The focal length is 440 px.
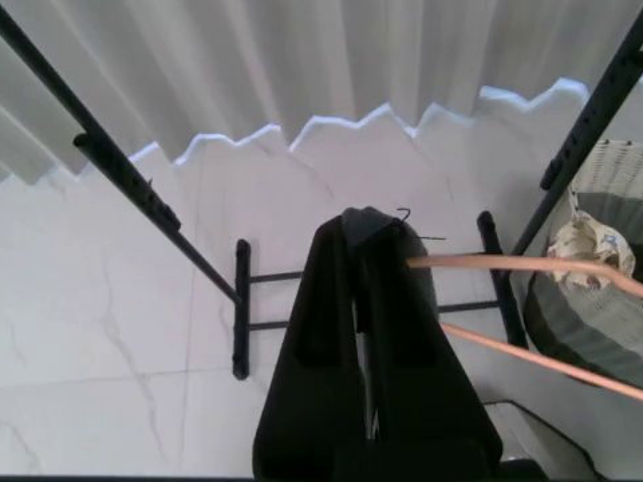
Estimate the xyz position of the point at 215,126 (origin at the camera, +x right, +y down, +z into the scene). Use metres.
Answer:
(-0.357, -0.384, 1.455)

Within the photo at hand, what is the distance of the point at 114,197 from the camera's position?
145.3 centimetres

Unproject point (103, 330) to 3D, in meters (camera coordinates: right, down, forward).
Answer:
(-0.630, 0.258, 1.242)

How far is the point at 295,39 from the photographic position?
1196mm

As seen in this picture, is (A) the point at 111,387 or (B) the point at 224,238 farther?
(B) the point at 224,238

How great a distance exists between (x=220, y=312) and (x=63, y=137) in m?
0.794

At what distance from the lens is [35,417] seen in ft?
3.749

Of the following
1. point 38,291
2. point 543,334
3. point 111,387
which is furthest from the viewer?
point 38,291

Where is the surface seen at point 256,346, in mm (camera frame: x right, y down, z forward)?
(-174, 282, 1165)

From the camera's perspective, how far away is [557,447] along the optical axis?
2.542 ft

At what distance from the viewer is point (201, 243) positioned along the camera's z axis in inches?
52.60

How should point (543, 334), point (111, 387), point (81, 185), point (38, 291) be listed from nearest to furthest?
point (543, 334), point (111, 387), point (38, 291), point (81, 185)

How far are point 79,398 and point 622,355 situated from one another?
4.168ft

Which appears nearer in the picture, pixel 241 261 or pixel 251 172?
pixel 241 261

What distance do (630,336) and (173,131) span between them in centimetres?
132.2

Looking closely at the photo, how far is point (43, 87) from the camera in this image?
1.238m

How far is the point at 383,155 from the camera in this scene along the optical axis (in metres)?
1.400

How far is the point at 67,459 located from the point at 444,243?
1.147 metres

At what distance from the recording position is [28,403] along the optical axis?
3.815ft

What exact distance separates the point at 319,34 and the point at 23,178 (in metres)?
1.127

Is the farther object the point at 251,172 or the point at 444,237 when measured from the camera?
the point at 251,172

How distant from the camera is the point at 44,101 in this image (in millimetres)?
1275

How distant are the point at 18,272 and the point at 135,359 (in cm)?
54.4
